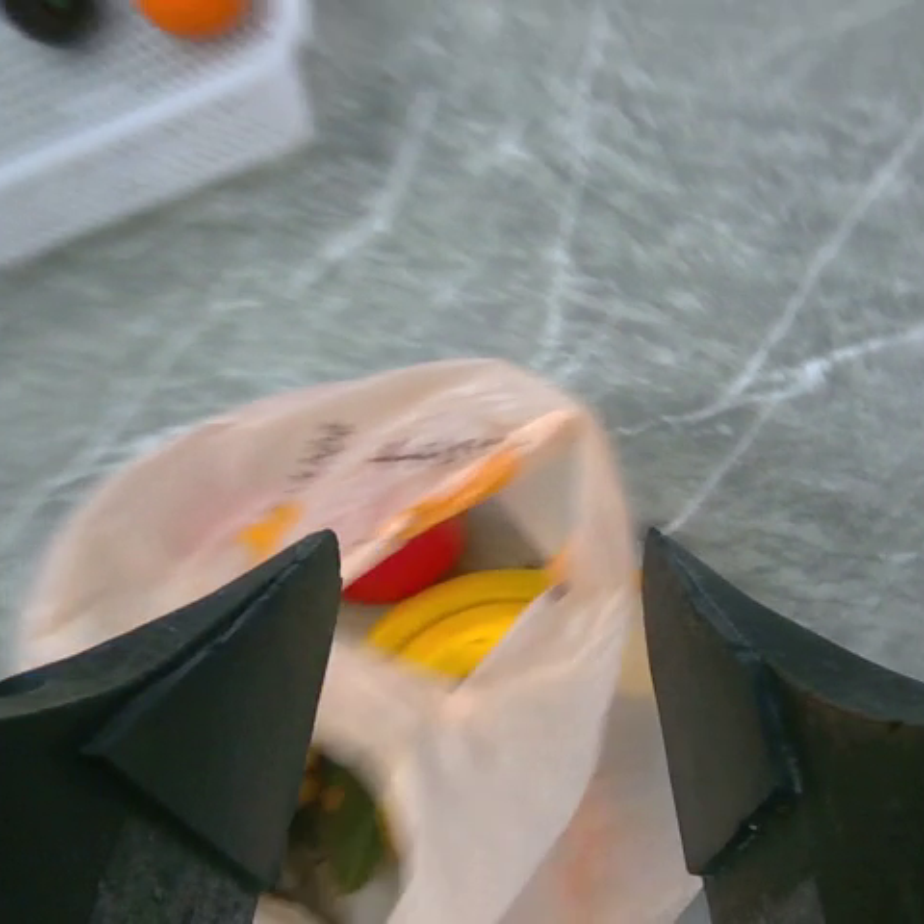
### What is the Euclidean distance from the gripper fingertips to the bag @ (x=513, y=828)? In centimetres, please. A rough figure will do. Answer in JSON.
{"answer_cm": 9}

